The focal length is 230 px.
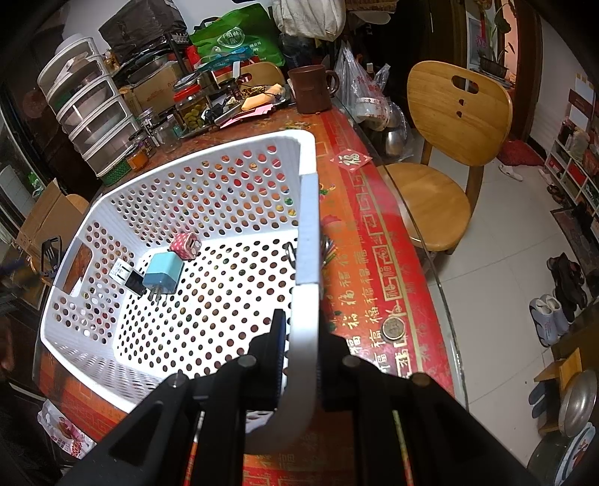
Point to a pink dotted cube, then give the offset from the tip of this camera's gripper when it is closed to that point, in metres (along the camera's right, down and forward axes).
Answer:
[184,245], offset (-0.138, -0.051, 0.128)

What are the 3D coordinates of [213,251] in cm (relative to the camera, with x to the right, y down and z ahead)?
(-10.6, -0.7, 27.9)

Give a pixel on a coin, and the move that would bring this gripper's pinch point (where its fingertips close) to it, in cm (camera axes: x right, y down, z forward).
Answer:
(392,329), offset (8.6, 3.0, 6.1)

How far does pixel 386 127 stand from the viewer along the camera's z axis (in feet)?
2.485

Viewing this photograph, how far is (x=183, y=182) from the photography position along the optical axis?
0.218 meters

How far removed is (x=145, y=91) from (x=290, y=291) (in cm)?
117.9

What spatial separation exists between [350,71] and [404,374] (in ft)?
2.822

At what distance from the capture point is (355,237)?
0.255m

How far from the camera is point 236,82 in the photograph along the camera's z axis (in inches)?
23.60

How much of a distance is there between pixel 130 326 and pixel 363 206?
350 mm

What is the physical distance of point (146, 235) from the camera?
0.283m

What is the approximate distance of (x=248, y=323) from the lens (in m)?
0.214

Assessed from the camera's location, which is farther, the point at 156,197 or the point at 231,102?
the point at 231,102

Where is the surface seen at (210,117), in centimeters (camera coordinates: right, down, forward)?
(-23.7, -38.2, 51.6)

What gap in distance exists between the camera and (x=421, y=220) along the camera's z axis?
688 mm

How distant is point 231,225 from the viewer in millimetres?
263

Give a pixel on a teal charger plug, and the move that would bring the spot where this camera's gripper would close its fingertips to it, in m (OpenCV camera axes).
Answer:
(164, 275), offset (-0.158, -0.015, 0.110)

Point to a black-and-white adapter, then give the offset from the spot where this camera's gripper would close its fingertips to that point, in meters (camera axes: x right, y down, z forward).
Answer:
(127,277), offset (-0.218, -0.011, 0.108)

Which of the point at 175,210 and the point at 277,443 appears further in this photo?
the point at 175,210

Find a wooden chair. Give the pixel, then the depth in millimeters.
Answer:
(449, 131), 592 millimeters

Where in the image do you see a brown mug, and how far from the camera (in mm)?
(309, 88), 430 mm

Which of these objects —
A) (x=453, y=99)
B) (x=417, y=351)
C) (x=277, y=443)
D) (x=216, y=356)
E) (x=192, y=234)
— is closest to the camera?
(x=277, y=443)

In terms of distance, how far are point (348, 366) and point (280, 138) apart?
0.174m
